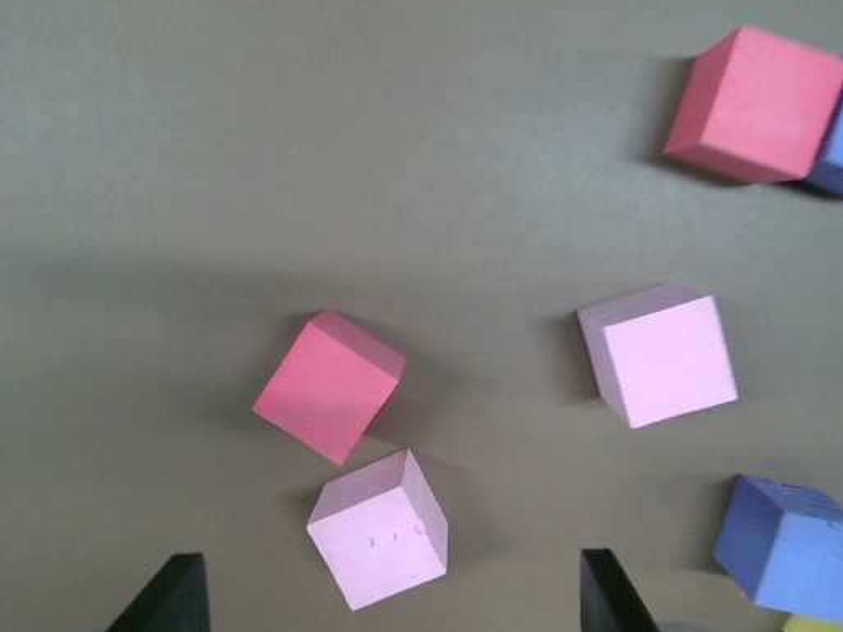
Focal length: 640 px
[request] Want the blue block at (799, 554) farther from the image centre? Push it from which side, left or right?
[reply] Left
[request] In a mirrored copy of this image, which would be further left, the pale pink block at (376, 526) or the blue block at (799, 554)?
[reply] The blue block
